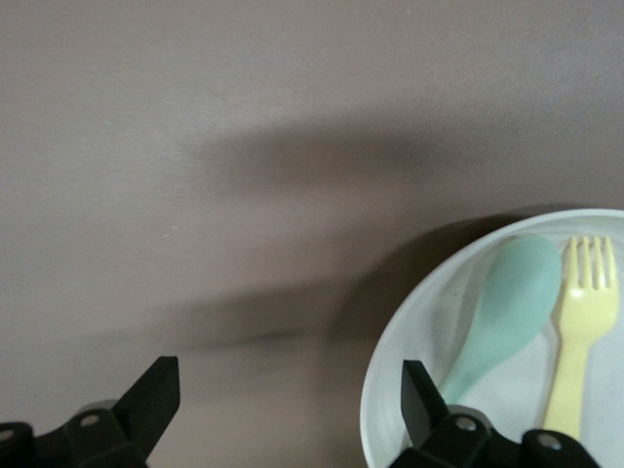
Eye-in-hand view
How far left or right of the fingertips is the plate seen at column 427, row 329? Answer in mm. Right 71 mm.
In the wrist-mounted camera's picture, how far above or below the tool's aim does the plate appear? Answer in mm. Up 10 mm.
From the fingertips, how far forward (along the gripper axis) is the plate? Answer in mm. Roughly 40 mm.
